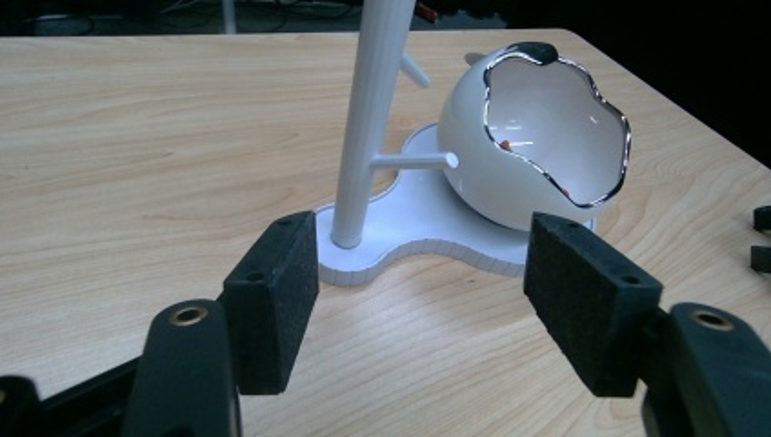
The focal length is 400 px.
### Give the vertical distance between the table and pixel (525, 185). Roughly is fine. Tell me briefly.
Its height is 8 centimeters.

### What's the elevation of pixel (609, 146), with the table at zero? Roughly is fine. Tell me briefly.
It's 7 centimeters up.

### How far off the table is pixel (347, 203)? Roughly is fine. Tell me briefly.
Its height is 5 centimeters.

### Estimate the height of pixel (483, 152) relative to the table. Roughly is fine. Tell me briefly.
Its height is 8 centimeters.

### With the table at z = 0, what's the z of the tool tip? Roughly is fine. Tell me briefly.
The drop is 13 centimeters.

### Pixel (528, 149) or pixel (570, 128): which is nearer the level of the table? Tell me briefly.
It's pixel (528, 149).

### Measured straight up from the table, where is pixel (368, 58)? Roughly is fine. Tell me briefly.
It's 14 centimeters up.

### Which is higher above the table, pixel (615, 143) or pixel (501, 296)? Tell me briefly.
It's pixel (615, 143).

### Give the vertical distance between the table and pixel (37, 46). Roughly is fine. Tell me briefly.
It's 0 centimeters up.

